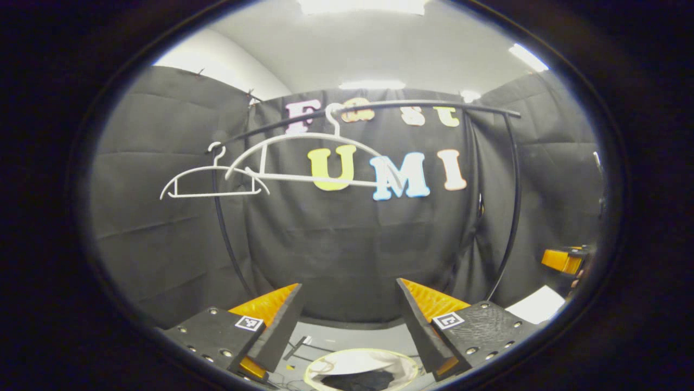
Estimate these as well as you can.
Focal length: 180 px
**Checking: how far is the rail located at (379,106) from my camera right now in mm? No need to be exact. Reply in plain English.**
In camera coordinates, the rail located at (379,106) has a depth of 325 mm.

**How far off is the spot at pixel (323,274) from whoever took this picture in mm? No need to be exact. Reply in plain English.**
The image puts the spot at pixel (323,274) at a depth of 1125 mm.

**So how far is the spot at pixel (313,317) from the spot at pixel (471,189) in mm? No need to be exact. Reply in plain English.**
The direct distance between the spot at pixel (313,317) and the spot at pixel (471,189) works out to 1796 mm.

